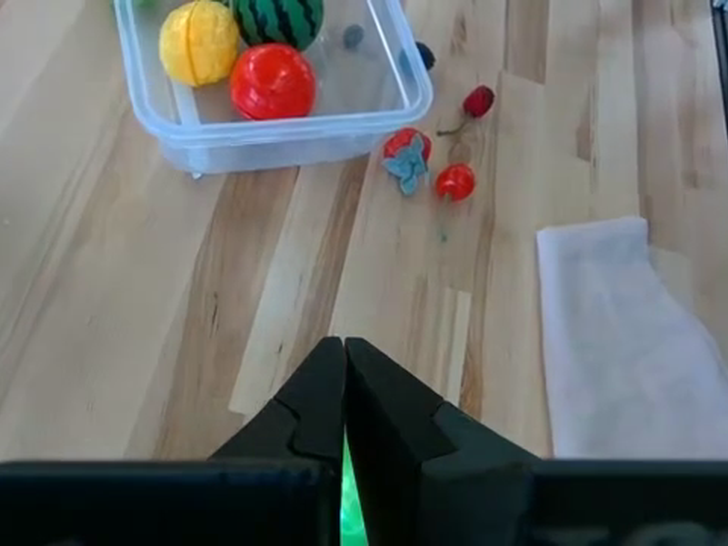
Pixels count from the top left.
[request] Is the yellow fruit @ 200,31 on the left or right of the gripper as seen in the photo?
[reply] left
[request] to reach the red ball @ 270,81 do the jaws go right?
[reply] no
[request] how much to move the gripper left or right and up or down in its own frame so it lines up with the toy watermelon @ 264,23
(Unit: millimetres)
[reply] It's 38 millimetres left and 101 millimetres up.
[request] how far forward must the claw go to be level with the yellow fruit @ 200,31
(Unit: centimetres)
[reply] 24.1 centimetres ahead.
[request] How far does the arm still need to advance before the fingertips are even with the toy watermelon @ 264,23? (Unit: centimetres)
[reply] That'd be 24.8 centimetres.
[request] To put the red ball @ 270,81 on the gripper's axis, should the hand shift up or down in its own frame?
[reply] The gripper should go up.
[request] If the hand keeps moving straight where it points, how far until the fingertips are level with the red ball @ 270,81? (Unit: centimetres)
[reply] Approximately 22.7 centimetres.
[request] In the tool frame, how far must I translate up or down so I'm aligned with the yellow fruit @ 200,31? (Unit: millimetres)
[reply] The gripper should go 95 millimetres up.
